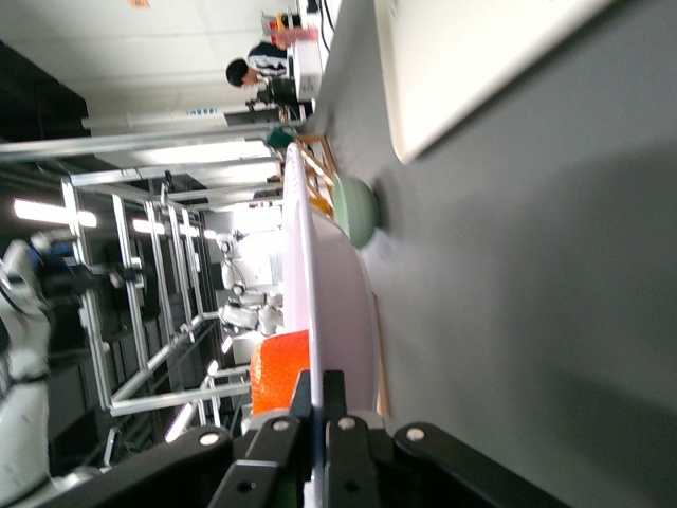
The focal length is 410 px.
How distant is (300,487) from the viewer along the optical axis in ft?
0.39

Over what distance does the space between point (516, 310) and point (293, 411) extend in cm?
19.5

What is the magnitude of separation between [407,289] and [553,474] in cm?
29.8

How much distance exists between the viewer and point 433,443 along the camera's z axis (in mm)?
107

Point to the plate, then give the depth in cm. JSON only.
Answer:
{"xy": [316, 316], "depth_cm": 15.3}

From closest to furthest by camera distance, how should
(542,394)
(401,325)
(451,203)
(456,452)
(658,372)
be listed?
1. (456,452)
2. (658,372)
3. (542,394)
4. (451,203)
5. (401,325)

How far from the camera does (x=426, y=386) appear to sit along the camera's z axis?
502 mm

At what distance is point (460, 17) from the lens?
293mm

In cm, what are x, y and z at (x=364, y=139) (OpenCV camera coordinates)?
(3.6, -19.0, 67.2)

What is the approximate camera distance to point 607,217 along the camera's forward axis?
0.611ft

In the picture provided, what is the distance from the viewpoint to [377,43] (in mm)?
524

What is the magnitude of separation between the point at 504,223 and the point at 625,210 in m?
0.10

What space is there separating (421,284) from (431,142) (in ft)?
0.54

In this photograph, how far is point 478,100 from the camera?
279 millimetres

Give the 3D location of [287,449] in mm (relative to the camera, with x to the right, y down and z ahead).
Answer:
(-15, 52, 108)

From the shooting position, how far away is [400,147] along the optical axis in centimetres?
44.6

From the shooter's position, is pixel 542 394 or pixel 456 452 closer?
pixel 456 452

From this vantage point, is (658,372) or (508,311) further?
(508,311)
